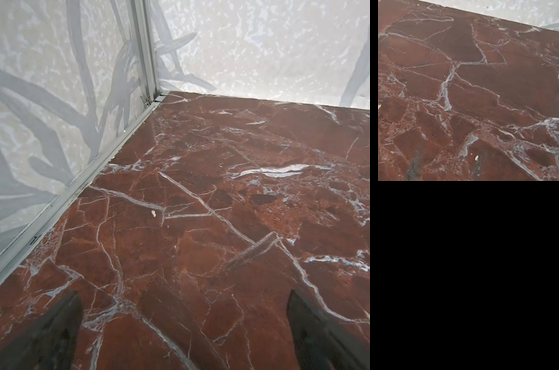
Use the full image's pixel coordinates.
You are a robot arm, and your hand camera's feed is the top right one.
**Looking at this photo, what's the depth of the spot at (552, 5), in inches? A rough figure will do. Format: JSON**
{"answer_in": 19}

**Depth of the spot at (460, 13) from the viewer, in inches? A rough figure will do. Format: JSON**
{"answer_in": 16}

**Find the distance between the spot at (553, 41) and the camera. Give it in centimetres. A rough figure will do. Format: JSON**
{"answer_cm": 44}

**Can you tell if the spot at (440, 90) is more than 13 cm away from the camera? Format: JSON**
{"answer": true}

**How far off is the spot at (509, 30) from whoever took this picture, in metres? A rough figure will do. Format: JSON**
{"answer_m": 0.42}

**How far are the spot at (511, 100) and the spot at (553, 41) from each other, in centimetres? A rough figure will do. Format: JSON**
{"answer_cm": 19}

